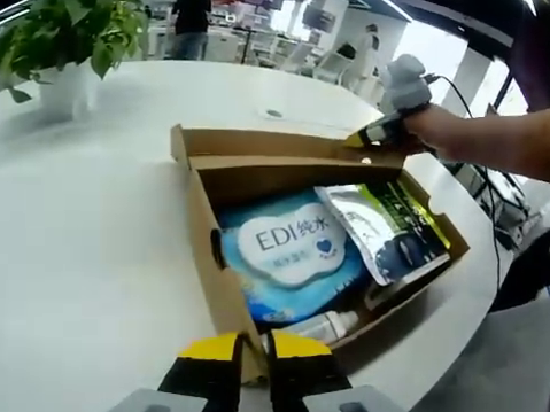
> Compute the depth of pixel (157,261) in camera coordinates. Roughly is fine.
0.21 meters.
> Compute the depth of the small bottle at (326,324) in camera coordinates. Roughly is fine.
0.18 meters.
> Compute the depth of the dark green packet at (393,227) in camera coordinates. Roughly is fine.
0.24 meters.
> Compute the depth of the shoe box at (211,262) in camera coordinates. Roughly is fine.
0.15 meters.
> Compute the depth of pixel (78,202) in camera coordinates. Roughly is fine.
0.22 meters.
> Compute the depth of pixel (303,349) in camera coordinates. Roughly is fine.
0.09 meters.
